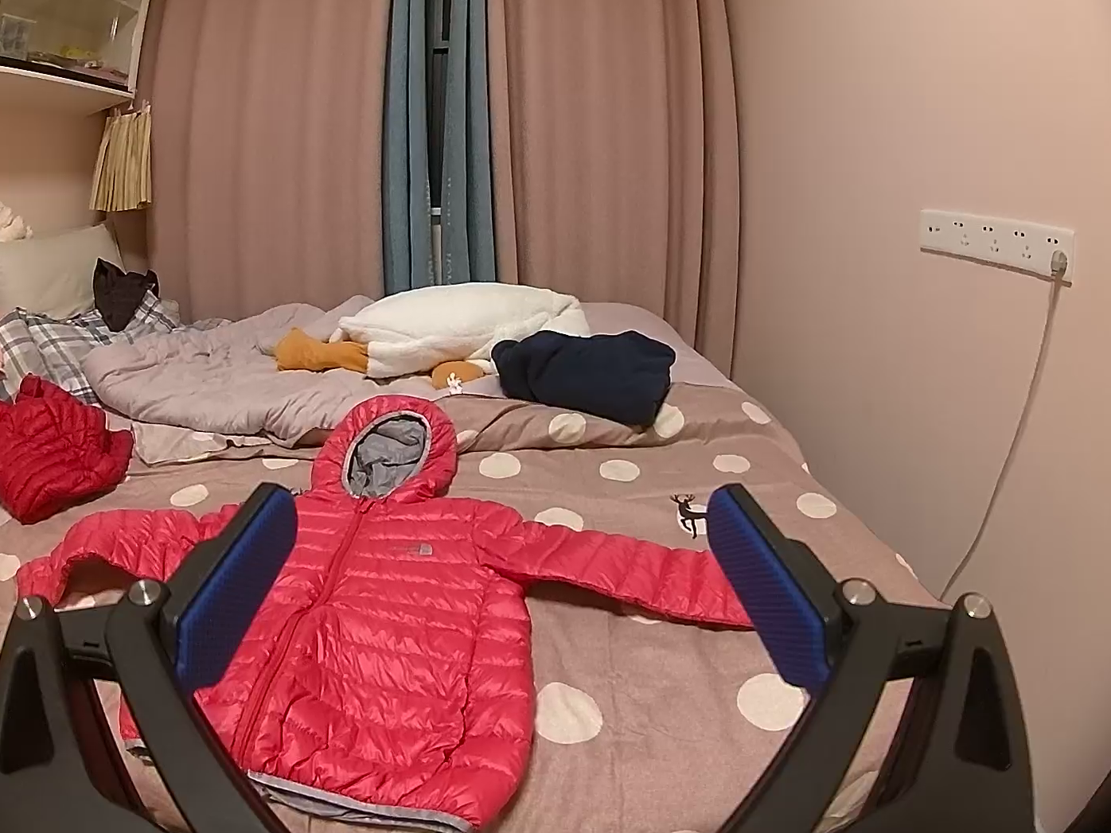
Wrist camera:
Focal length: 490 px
In the frame, the red puffer jacket @ (375, 691) relative to the navy garment @ (605, 375) is on the left.
Toward the red puffer jacket @ (375, 691), the navy garment @ (605, 375) must move in the image in this vertical direction: down.
Camera depth of the navy garment @ (605, 375) relative to the red puffer jacket @ (375, 691): farther.
